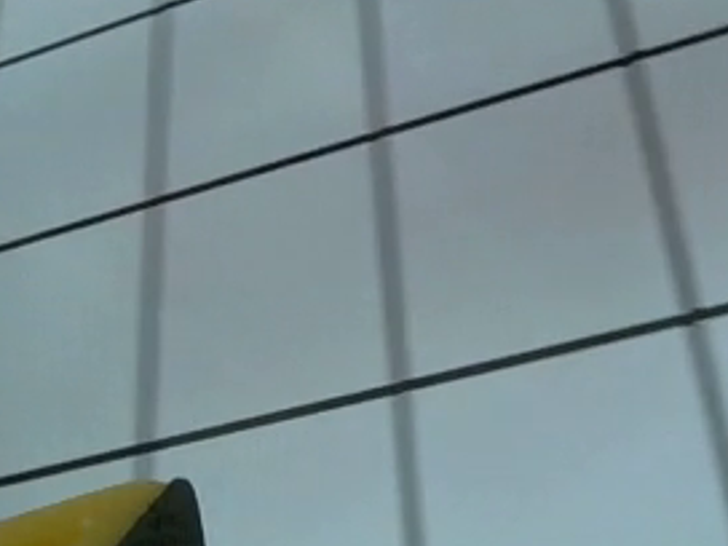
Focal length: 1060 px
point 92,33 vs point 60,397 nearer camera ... Point 60,397.
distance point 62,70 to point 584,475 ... 30.7 cm.
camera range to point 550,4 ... 39.2 cm.
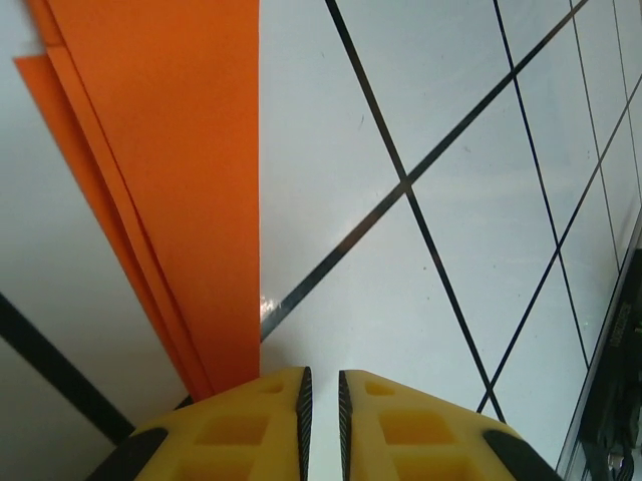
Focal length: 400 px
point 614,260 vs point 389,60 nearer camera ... Point 389,60.
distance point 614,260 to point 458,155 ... 23.7 cm.
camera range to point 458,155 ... 14.9 cm.
